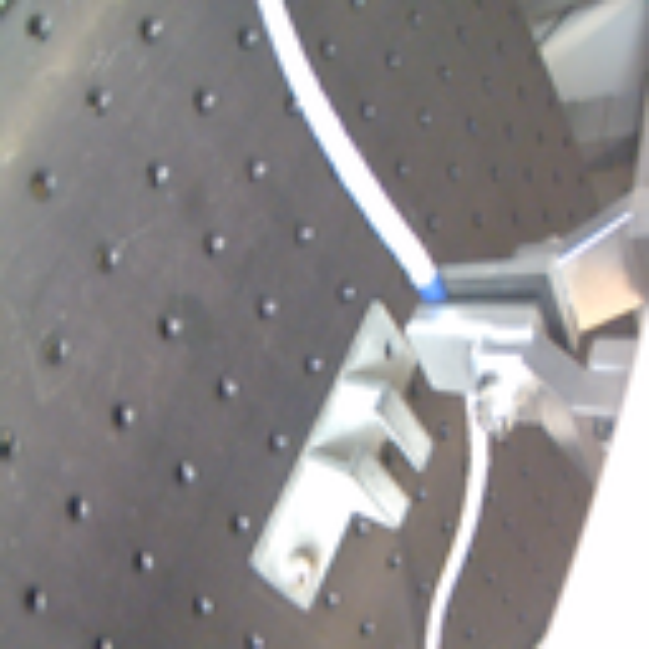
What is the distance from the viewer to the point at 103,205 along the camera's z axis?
14.3 cm

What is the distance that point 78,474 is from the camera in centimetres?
13.9

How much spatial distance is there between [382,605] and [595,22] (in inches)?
39.72

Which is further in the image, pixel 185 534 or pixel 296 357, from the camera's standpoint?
pixel 296 357

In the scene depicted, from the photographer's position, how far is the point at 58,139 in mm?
134

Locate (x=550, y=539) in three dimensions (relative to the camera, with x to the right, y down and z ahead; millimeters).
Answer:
(142, 100, 298)

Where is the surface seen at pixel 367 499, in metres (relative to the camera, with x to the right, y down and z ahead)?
(0.016, 0.044, 0.173)

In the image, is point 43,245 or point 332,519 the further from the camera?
point 332,519

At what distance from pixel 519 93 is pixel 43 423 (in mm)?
263

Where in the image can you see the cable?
(357, 164)

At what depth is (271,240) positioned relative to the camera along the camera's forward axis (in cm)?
17.7

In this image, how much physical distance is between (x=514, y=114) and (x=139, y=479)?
0.232 m

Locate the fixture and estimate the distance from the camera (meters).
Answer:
(357, 463), 0.167 meters

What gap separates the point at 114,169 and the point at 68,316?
34 millimetres

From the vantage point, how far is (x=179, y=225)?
0.157m

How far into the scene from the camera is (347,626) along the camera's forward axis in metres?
0.200

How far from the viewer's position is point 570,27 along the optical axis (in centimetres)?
93.8

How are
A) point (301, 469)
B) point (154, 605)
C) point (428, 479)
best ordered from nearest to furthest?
point (154, 605) < point (301, 469) < point (428, 479)

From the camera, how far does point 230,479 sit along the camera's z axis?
0.169 metres
